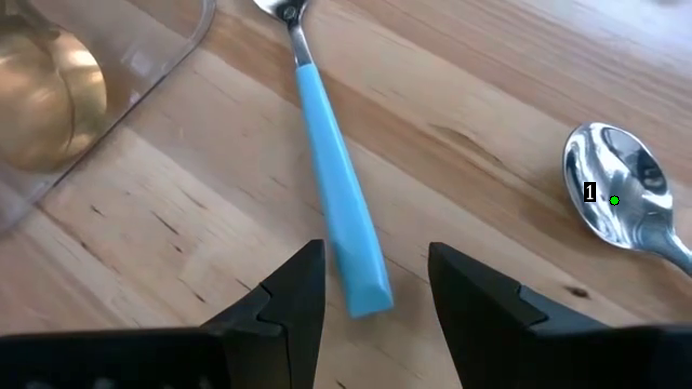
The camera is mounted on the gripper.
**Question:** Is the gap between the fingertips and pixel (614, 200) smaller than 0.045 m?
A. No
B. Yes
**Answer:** A.

